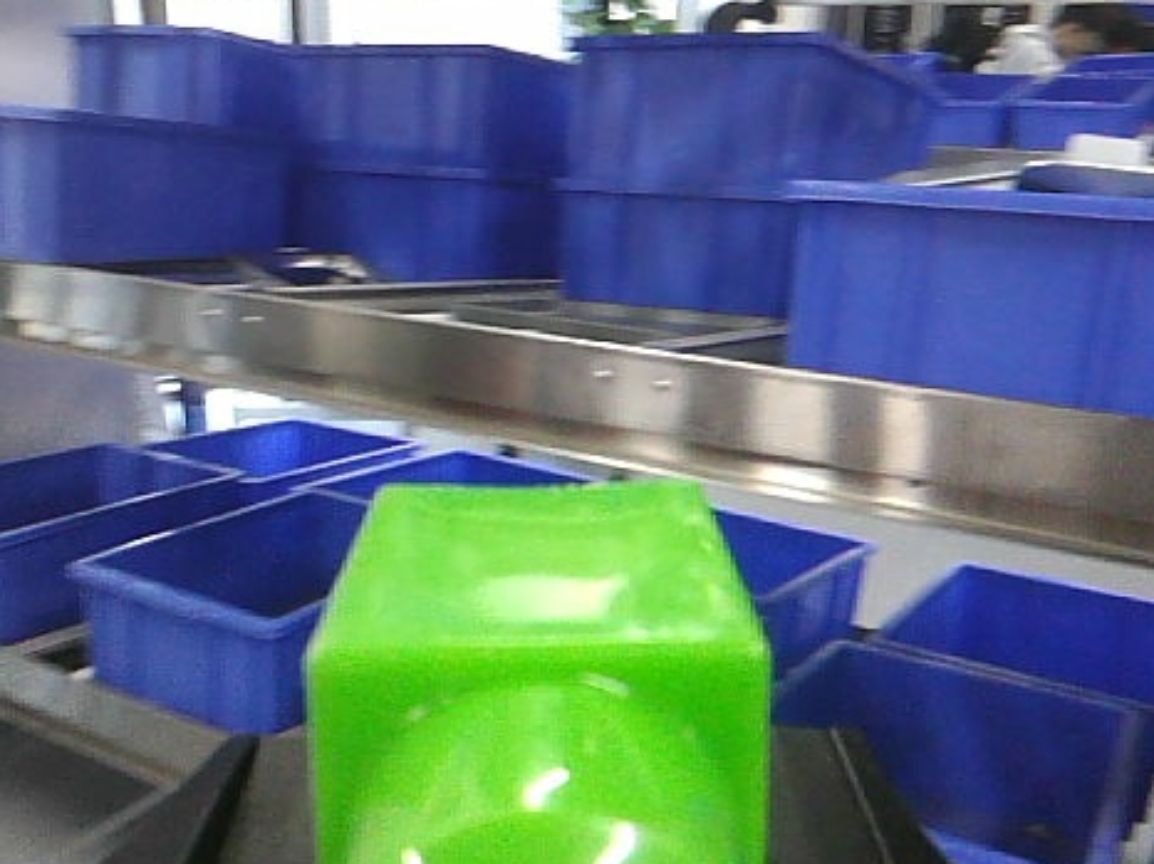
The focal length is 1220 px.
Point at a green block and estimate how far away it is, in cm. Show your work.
Pixel: (538, 667)
Endpoints: (313, 797), (768, 797)
Span in pixels = 768 − 313 = 455 px
Real span ≈ 3.4 cm
Distance from the camera = focal length × real span / span in pixels = 1220 × 3.4 / 455 = 9.1 cm
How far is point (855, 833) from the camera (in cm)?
10.2
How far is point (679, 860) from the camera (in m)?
0.079
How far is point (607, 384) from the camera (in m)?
1.045
